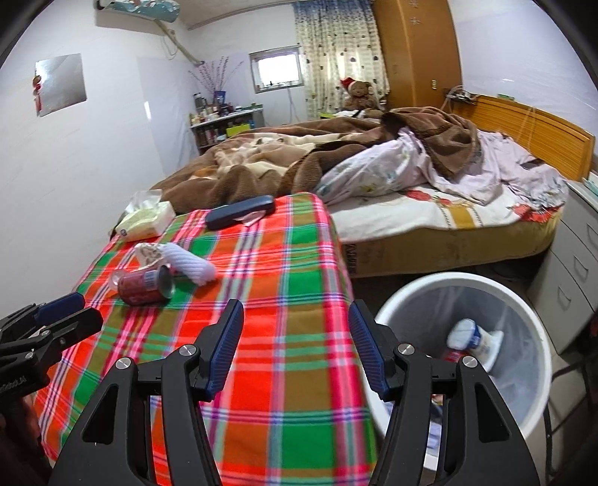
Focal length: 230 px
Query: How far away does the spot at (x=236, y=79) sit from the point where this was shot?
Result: ~2066 millimetres
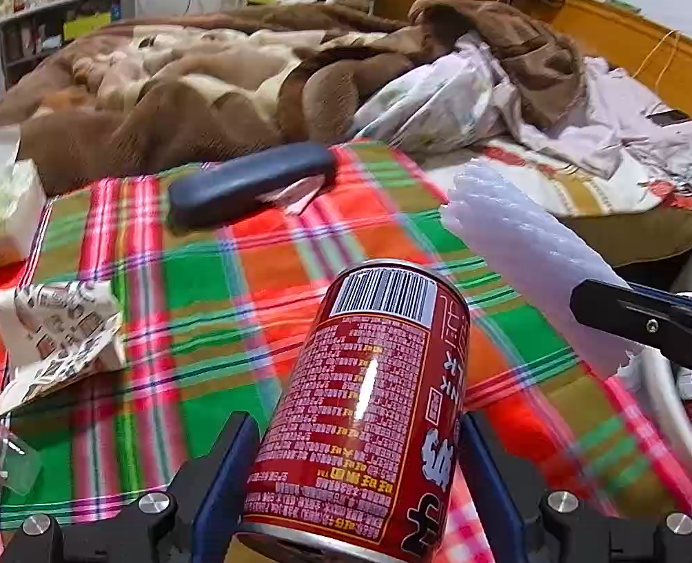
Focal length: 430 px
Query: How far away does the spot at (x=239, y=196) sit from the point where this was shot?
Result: ~305 millimetres
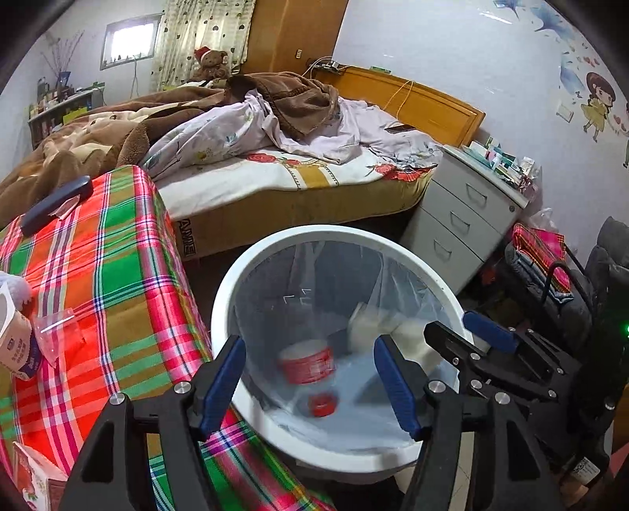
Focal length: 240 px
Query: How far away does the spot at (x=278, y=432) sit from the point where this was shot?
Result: ~120 millimetres
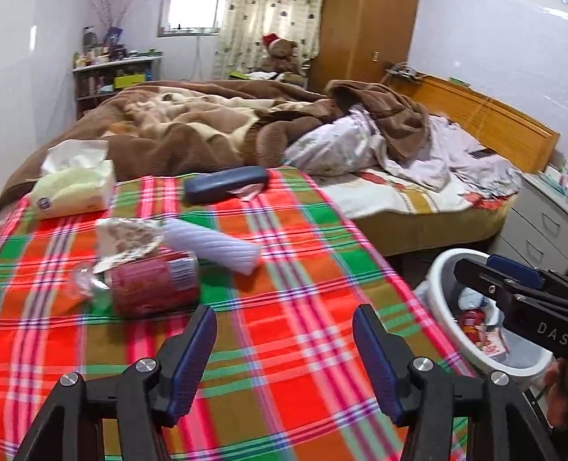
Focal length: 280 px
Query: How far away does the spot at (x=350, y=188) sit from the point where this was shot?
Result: ~755 millimetres
